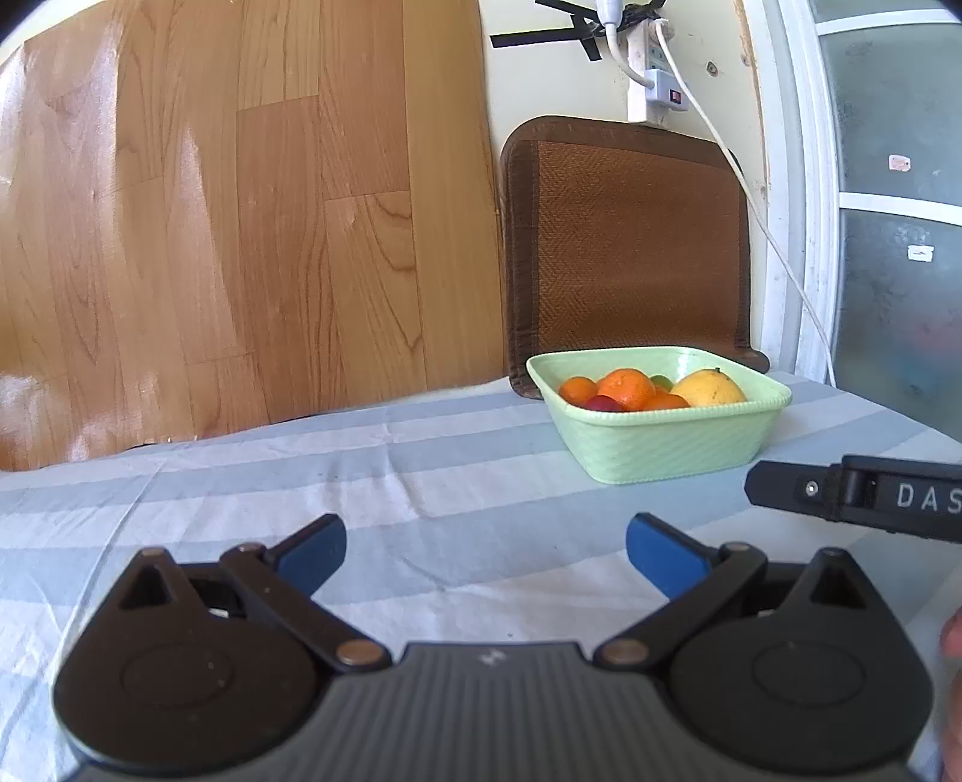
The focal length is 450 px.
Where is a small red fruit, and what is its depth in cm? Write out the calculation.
Location: (605, 405)
Edges: (586, 401), (622, 406)
Size in pixels = sqrt((622 - 586)**2 + (406 - 401)**2) = 36 px
Real size ~ 2.2 cm
Distance from the camera = focal length * real size / size in pixels = 450 * 2.2 / 36 = 27.5 cm
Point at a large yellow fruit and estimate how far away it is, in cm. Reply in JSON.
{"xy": [710, 388], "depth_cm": 26.9}
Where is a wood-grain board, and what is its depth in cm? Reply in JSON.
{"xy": [241, 211], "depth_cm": 36.5}
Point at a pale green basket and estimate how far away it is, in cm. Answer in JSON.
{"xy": [668, 443], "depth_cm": 25.2}
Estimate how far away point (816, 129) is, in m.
0.410
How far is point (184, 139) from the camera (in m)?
0.314
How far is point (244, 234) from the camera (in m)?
0.374
